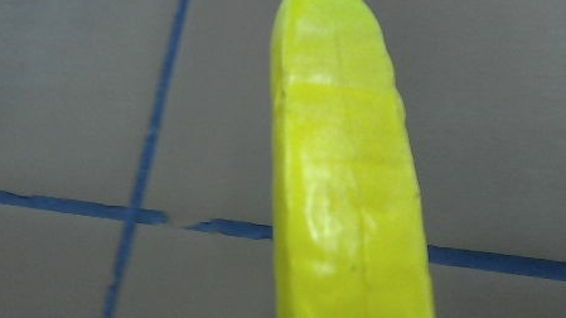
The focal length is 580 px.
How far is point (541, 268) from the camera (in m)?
0.31
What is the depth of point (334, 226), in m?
0.13
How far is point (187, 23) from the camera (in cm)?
44.0
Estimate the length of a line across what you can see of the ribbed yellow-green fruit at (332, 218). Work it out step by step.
Actual span: about 3.5 cm
Endpoints: (274, 221), (421, 215)
Apparent span = sqrt((421 - 274)^2 + (221 - 215)^2) = 147 px
